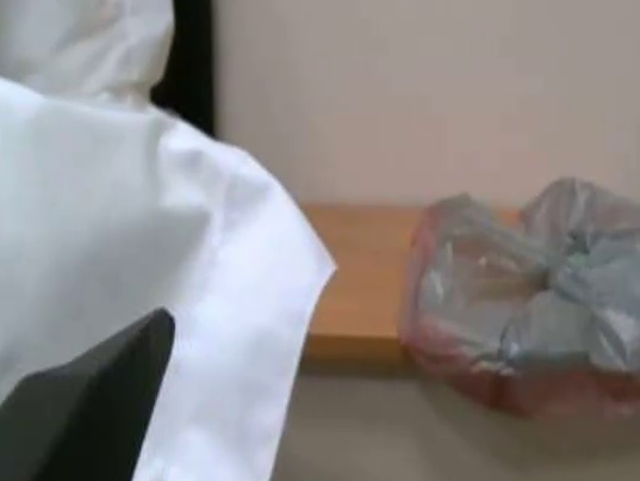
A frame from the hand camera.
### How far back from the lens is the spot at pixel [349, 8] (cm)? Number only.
69.9

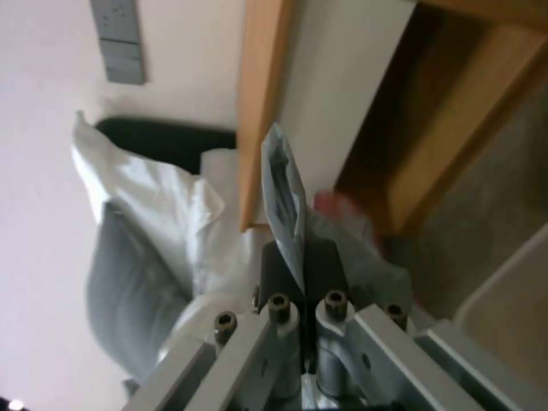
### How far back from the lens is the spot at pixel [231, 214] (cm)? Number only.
68.3

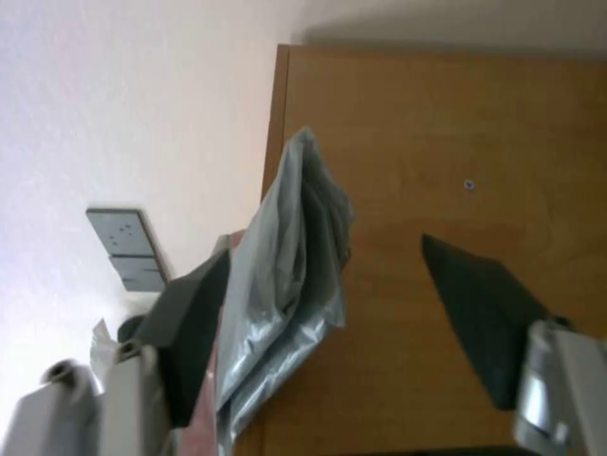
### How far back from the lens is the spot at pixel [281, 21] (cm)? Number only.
34.6

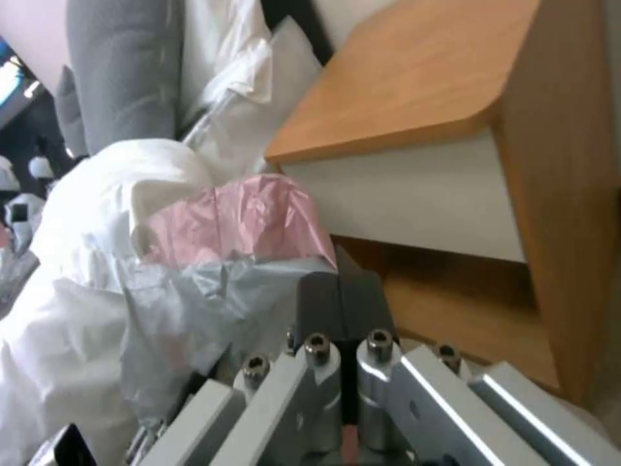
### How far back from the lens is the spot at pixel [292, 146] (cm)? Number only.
49.8

